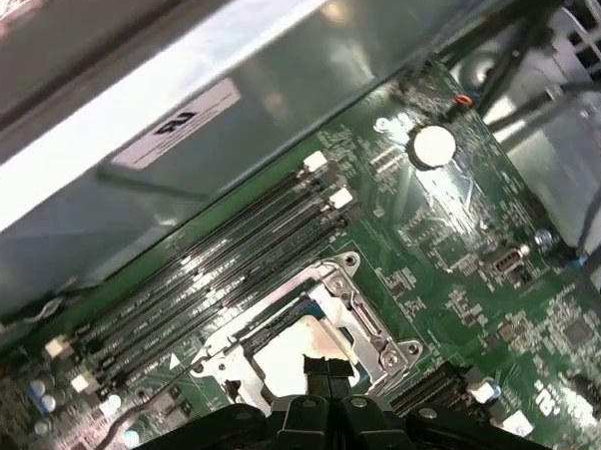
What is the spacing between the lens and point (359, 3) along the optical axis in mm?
91

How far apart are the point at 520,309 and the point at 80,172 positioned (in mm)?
215

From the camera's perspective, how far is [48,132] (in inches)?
1.94

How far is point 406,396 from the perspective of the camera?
0.659ft

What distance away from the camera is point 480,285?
20.2 cm

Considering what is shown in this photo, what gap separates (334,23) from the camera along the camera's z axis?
9.2cm

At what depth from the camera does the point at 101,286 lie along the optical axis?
199 mm

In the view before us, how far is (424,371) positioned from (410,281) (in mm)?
48

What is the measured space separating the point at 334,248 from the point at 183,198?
0.081 meters

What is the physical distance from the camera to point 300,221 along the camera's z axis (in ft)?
0.645

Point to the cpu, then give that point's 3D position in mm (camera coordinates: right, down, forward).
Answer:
(286,354), at (-7, 63, 193)

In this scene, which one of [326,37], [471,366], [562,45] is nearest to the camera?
[326,37]

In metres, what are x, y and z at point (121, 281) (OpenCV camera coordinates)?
(-0.090, 0.029, 0.199)

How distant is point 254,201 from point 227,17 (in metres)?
0.149

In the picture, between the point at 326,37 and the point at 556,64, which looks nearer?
the point at 326,37

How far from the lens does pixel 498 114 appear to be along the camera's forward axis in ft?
0.706

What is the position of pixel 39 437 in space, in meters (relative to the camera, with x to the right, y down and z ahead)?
(-0.134, 0.109, 0.201)

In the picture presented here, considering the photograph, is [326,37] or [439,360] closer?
[326,37]
